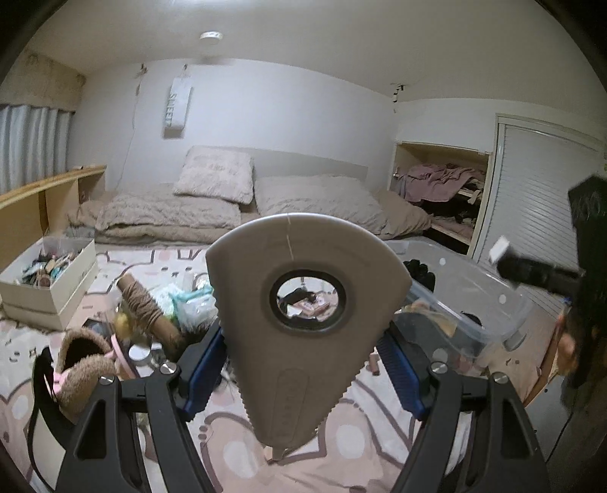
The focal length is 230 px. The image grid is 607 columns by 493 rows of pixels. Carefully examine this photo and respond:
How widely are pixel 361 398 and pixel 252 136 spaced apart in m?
1.326

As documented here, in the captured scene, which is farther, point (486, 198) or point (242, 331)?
point (486, 198)

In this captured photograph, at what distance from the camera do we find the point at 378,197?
1452mm

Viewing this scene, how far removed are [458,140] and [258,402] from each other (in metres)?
1.503

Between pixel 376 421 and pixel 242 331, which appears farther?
pixel 376 421

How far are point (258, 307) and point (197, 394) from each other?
0.142 ft

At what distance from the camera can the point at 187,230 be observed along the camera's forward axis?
0.865 metres

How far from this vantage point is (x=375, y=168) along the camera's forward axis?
5.061 feet

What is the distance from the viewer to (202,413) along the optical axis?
0.926ft

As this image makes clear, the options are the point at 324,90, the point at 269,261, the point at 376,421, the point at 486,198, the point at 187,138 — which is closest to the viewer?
the point at 269,261

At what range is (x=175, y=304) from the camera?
406mm

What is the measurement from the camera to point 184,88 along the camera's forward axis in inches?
33.34

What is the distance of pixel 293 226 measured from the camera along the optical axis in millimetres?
88

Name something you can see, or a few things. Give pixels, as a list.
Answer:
- furry slipper (83,360)
- clear plastic container (466,303)

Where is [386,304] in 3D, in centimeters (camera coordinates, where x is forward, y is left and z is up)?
(9.4, -3.6, -1.9)

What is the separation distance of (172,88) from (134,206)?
667mm

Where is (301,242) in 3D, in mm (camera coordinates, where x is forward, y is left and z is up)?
(89, 0, 7)

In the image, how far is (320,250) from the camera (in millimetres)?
89
